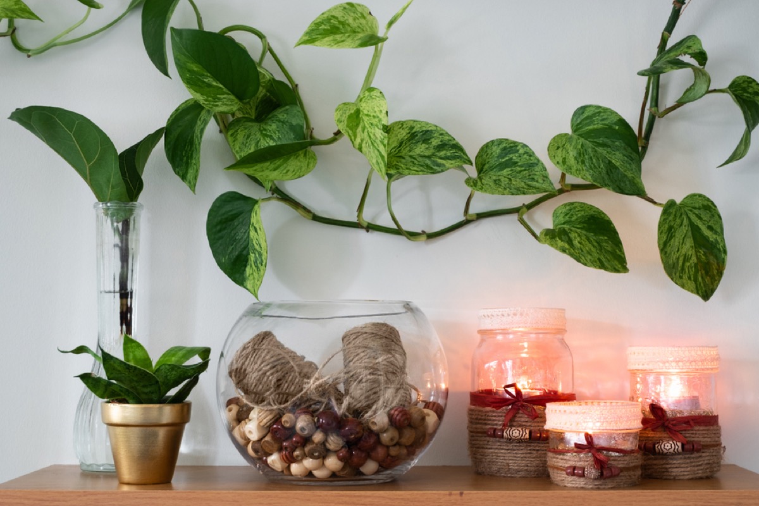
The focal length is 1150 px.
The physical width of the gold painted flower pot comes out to 64 mm.
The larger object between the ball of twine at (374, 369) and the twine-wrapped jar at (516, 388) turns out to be the twine-wrapped jar.
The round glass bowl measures 181 mm across.
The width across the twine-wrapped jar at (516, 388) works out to 89 mm.
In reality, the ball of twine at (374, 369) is 49 mm wide.
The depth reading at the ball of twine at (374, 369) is 903 mm.
